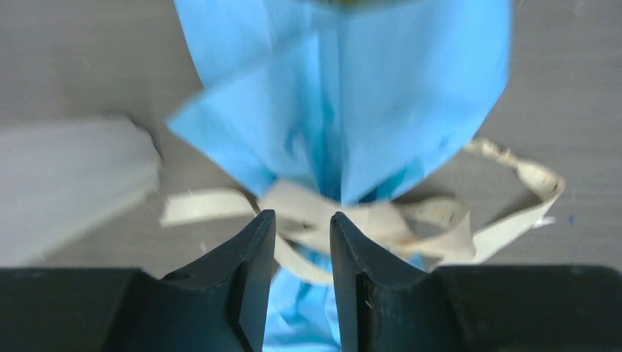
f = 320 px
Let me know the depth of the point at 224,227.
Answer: 12.2 inches.
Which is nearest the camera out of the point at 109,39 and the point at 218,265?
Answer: The point at 218,265.
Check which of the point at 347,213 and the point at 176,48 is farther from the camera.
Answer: The point at 176,48.
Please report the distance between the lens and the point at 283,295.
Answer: 10.2 inches.
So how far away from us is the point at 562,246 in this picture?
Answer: 10.8 inches.
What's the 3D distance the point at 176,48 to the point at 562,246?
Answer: 14.8 inches.
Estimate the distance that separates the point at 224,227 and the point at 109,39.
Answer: 7.6 inches.
